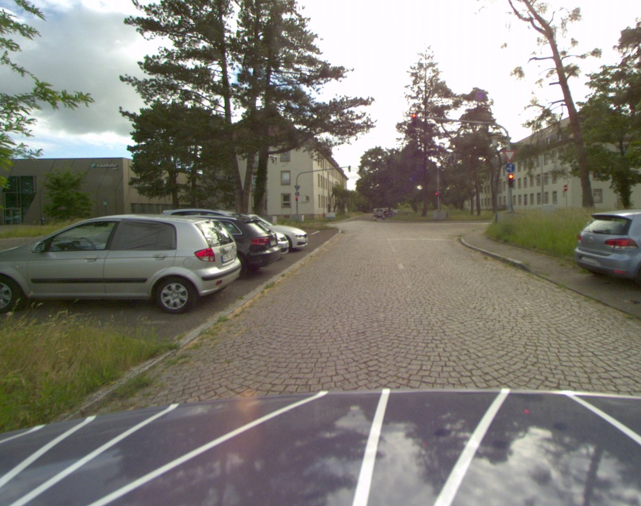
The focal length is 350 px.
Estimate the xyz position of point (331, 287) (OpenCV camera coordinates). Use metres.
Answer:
(0.34, 0.74, 7.97)

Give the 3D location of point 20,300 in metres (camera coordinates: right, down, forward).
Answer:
(-4.17, 0.62, 6.11)

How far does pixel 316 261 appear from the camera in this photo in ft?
41.0

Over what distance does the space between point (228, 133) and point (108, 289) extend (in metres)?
17.6

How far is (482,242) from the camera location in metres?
14.3

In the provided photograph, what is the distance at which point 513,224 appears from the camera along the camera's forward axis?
1310cm

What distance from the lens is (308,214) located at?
2164 inches

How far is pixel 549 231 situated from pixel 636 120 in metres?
24.2

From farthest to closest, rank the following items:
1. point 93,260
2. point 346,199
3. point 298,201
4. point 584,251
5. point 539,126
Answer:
point 346,199, point 298,201, point 539,126, point 584,251, point 93,260

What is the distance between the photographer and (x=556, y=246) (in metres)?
9.21

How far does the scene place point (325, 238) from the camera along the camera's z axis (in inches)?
829

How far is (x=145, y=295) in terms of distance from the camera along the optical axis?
19.3 ft

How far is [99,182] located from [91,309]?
62044 millimetres

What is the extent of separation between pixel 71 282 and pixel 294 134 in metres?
20.7

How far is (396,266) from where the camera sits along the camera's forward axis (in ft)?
33.2

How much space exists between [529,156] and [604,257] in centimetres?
1818

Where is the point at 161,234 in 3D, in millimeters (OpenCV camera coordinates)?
(-2338, -328, 5970)

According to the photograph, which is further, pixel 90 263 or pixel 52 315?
pixel 52 315

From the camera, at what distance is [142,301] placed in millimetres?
5916

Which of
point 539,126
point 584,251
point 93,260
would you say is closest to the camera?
point 93,260

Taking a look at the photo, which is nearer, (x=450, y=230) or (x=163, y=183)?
(x=450, y=230)

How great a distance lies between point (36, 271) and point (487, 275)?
829cm

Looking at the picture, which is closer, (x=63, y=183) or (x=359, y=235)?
(x=359, y=235)
